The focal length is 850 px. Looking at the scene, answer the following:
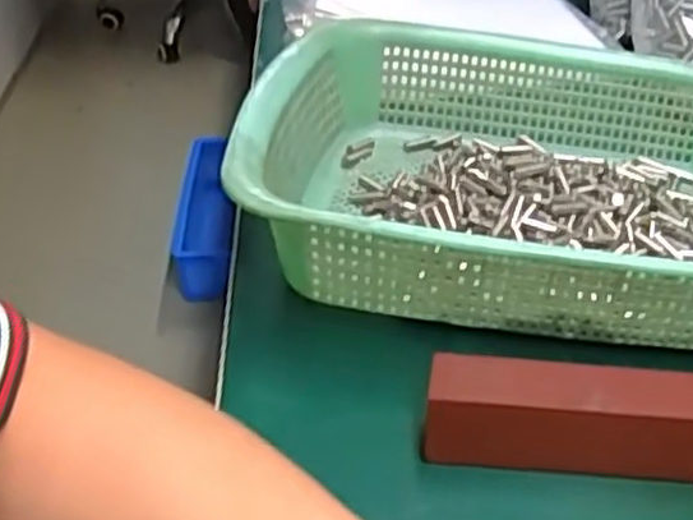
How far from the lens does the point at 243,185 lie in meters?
0.384

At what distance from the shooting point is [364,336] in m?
0.425

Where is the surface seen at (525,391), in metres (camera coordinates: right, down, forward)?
(0.072, 0.053, 0.339)

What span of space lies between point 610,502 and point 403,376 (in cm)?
10.9

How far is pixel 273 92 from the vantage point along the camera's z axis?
0.451 metres

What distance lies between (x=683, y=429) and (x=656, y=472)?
0.094 ft

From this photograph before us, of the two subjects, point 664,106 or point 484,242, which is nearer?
point 484,242

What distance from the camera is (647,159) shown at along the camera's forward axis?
0.534 meters

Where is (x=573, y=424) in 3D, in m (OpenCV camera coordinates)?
(0.092, 0.066, 0.336)

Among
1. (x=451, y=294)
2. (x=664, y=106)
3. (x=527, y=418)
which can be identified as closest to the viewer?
(x=527, y=418)

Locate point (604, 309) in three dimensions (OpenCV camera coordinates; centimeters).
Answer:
(12.1, 2.4, 38.6)

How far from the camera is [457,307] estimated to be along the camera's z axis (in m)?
0.406

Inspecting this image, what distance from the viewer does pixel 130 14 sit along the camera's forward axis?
264.5 centimetres

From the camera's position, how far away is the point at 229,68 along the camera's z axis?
242.1 cm

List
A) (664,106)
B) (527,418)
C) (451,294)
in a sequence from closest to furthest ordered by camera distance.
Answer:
(527,418), (451,294), (664,106)

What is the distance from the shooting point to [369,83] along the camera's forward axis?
0.546 meters

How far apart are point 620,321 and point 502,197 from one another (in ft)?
0.352

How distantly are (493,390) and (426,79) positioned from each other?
26.5 centimetres

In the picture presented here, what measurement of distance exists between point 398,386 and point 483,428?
58 millimetres

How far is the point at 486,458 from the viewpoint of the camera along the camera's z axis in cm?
35.5

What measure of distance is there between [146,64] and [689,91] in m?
2.101

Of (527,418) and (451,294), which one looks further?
(451,294)
